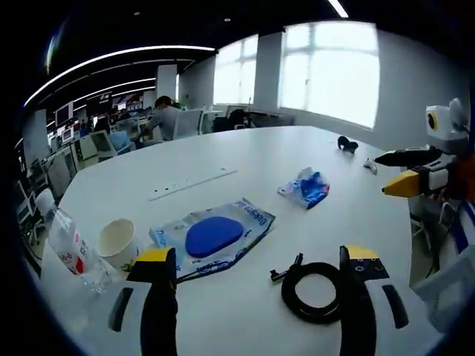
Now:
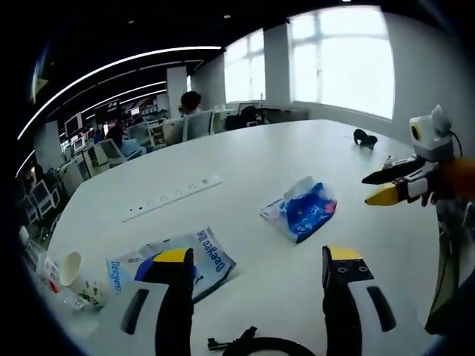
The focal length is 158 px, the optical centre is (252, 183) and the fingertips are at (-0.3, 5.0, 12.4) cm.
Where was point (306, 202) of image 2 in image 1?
[310, 184]
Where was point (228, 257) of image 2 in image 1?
[270, 214]
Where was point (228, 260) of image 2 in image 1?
[270, 216]
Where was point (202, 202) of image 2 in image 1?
[228, 184]
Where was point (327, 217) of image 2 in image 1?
[324, 195]
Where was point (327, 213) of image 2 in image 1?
[324, 192]
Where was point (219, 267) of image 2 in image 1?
[262, 222]
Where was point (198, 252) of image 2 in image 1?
[241, 215]
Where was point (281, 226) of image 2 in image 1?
[295, 198]
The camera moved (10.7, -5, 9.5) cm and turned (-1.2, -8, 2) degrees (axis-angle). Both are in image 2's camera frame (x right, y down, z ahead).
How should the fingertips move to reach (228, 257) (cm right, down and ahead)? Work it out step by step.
Match in image 1: (270, 214)
Lens distortion: small
With the camera's turn undone = (270, 214) rotated by (1.2, 8, -2) degrees = (294, 210)
Shift in x = 294 - 228 = 66 px
Pixels from centre = 294 - 252 = 42 px
Depth = (focal length · move right - pixels from centre · move ahead) / shift = (158 · 10.7 - 42 · 9.5) / 66 = (1690.6 - 399) / 66 = 1291.6 / 66 = 19.6 cm
Right of the camera ≈ -3.2 cm
Down from the camera ≈ 10.2 cm
Offset = (right, down, depth) - fingertips = (-3.2, 10.2, 19.6) - (-0.3, 5.0, 12.4) = (-2.9, 5.2, 7.2) cm
Would the fingertips close on that exact spot? no
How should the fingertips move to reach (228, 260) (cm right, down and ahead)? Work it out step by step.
Match in image 1: (270, 216)
Lens distortion: small
With the camera's turn undone = (270, 216) rotated by (1.2, 8, -2) degrees = (294, 212)
Shift in x = 294 - 228 = 66 px
Pixels from centre = 294 - 252 = 42 px
Depth = (focal length · move right - pixels from centre · move ahead) / shift = (158 · 10.7 - 42 · 9.5) / 66 = (1690.6 - 399) / 66 = 1291.6 / 66 = 19.6 cm
Right of the camera ≈ -3.3 cm
Down from the camera ≈ 10.7 cm
Offset = (right, down, depth) - fingertips = (-3.3, 10.7, 19.6) - (-0.3, 5.0, 12.4) = (-3.0, 5.7, 7.2) cm
Would the fingertips close on that exact spot? no
